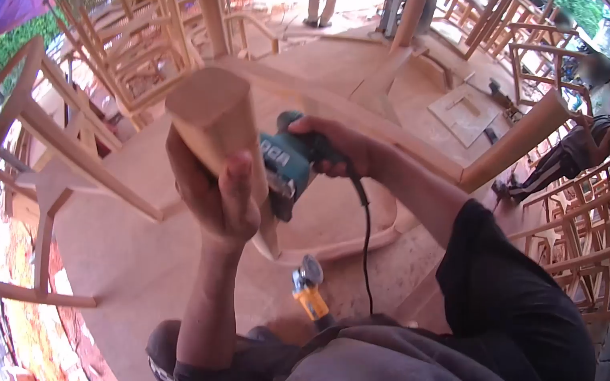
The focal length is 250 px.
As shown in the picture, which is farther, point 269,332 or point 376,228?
point 376,228

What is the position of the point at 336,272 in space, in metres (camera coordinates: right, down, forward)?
(0.103, 0.266, 0.765)

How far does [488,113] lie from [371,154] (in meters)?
1.338

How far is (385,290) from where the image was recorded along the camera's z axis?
2.442ft

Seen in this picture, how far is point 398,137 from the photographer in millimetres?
468

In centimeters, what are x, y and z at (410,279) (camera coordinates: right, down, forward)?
(37.3, 30.8, 76.7)

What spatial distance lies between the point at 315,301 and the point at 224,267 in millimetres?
512

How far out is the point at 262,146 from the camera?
0.305 meters

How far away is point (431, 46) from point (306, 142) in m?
1.653

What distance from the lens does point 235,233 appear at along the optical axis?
191mm

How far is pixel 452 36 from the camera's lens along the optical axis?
1.425 meters

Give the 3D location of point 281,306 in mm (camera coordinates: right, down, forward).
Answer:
(-71, 362, 709)

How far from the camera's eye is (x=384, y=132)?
1.543ft

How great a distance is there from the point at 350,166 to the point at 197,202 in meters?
0.221

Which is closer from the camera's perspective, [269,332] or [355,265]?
[269,332]

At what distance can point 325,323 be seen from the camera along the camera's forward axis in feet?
2.218

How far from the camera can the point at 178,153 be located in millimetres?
152

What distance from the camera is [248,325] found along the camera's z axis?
2.210 feet

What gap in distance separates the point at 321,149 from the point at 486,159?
0.307m

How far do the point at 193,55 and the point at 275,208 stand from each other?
1.591m
